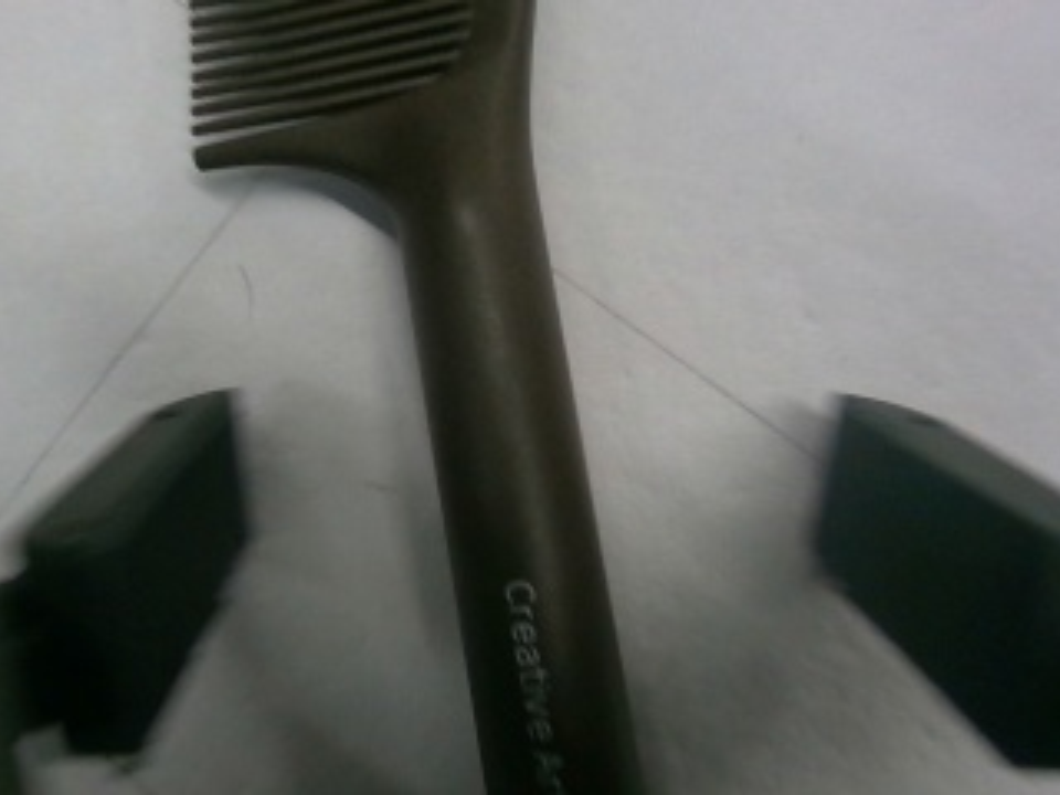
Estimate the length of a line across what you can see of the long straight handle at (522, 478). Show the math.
Actual span ~ 1.8 cm
Opposite edges: (441, 492), (585, 468)
Span in the image = sqrt((585 - 441)**2 + (492 - 468)**2) = 146 px
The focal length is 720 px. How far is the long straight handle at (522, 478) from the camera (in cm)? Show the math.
Distance from the camera = focal length * actual span / span in the image = 720 * 1.8 / 146 = 8.9 cm
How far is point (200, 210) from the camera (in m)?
0.104
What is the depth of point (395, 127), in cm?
9.5
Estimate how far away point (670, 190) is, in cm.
10.3
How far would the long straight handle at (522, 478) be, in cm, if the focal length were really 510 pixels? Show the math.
Distance from the camera = focal length * actual span / span in the image = 510 * 1.8 / 146 = 6.3 cm
